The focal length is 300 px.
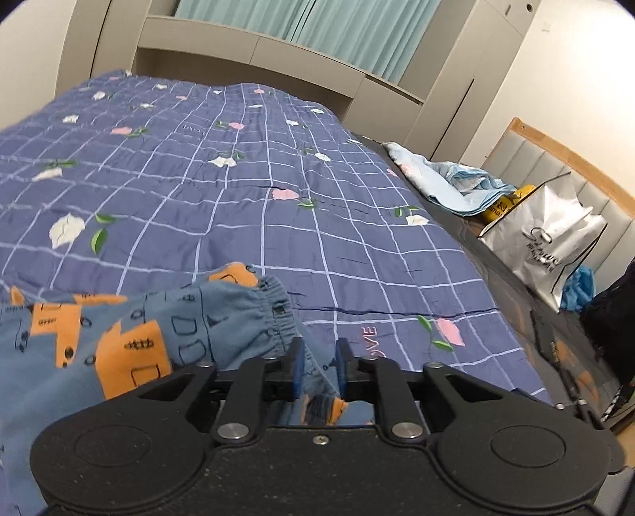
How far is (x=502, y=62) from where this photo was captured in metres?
1.483

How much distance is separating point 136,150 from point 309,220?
31.4 cm

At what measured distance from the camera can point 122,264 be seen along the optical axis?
0.738ft

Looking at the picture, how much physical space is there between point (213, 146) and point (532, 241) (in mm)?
796

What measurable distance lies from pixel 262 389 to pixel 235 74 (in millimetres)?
1896

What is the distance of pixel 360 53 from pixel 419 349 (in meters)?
2.259

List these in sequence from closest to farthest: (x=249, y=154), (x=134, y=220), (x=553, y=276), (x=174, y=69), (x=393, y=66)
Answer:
(x=134, y=220), (x=249, y=154), (x=553, y=276), (x=174, y=69), (x=393, y=66)

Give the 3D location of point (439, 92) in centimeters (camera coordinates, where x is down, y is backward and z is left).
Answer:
(-123.9, -164.6, -81.2)

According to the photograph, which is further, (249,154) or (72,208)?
(249,154)

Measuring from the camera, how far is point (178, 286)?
236 millimetres

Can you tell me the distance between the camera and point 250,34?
120.0cm

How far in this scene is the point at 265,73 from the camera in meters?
1.458

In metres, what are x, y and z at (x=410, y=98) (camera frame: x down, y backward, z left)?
(-1.172, -1.678, -0.593)

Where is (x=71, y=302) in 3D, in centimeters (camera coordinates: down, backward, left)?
(2.2, -16.3, 18.8)

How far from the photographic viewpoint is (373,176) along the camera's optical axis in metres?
0.614

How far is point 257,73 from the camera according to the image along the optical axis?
1.452m

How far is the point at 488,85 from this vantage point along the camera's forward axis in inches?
63.93

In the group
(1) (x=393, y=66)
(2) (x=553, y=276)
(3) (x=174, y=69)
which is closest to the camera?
(2) (x=553, y=276)

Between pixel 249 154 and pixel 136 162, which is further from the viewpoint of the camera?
pixel 249 154

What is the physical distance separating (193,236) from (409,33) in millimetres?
2414

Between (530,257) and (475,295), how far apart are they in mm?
443

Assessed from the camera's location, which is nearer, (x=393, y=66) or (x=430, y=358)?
(x=430, y=358)

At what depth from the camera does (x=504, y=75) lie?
5.126 ft
